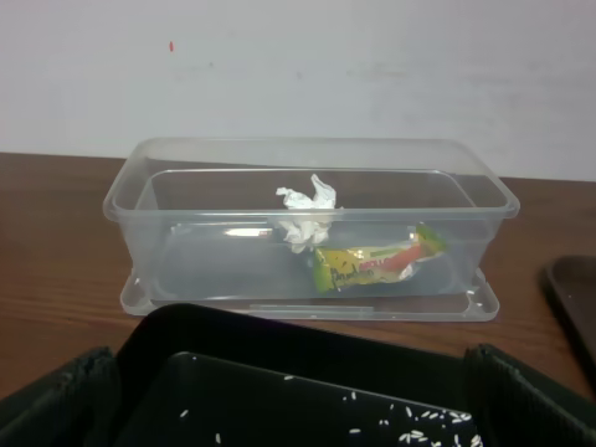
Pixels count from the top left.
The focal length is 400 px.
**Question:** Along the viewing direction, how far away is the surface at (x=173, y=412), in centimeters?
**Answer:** 26.3 centimeters

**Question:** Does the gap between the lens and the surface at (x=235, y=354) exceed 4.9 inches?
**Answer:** Yes

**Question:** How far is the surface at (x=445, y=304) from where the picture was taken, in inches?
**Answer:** 14.2 inches

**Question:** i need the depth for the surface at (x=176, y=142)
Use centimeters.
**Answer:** 39.5 centimeters

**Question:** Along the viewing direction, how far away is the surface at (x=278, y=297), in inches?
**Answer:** 14.1 inches

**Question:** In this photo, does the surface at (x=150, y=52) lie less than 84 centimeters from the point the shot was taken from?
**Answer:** Yes

